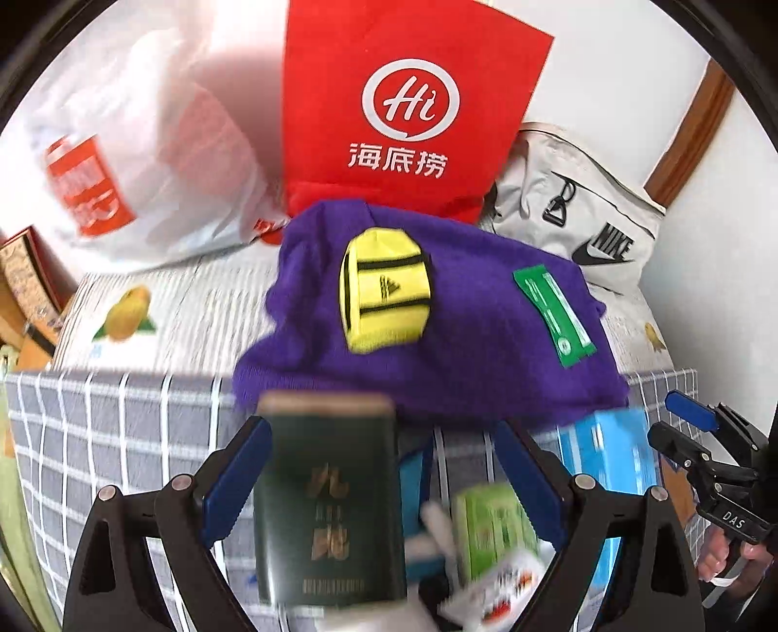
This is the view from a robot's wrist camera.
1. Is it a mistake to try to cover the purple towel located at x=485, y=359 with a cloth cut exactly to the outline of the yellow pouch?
yes
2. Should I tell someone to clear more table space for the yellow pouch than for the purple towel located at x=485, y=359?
no
